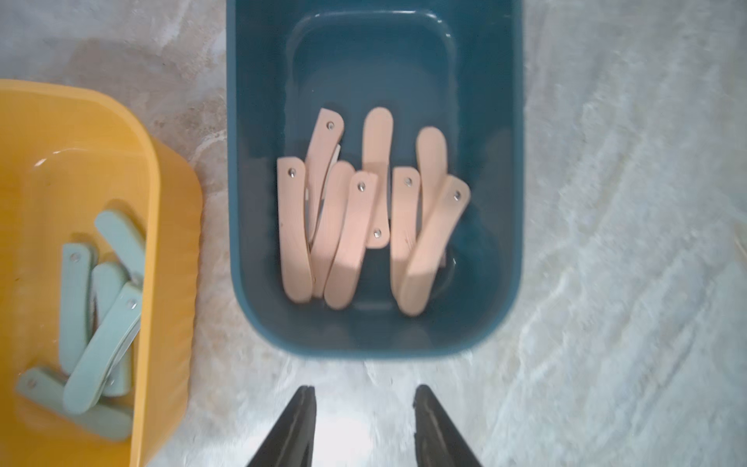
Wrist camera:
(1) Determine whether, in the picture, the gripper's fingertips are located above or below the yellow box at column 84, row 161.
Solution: below
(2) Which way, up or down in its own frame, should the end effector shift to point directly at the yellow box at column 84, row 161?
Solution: up
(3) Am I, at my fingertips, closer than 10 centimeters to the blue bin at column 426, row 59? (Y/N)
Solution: N
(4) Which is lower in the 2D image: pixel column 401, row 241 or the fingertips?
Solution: the fingertips
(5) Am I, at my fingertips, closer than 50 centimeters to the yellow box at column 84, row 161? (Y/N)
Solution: Y
